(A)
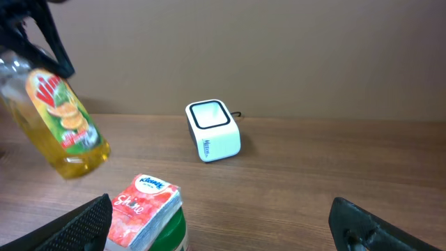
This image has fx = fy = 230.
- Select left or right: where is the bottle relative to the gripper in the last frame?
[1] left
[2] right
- [1]
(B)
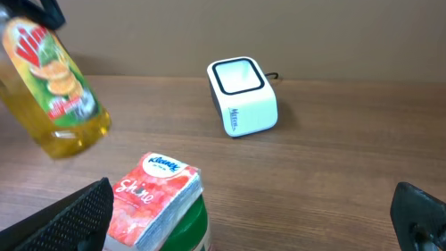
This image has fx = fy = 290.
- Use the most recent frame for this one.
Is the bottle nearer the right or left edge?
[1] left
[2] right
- [1]
